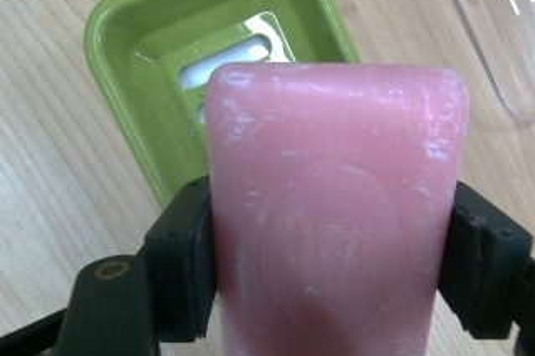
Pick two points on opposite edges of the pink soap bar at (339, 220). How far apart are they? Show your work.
Physical size ≈ 4.5 cm
Edge pixels: (213, 220), (446, 220)
Size in the image = 446 - 213 = 233 px
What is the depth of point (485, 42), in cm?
18.7
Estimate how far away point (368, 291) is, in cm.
7.3
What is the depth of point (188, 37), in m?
0.15
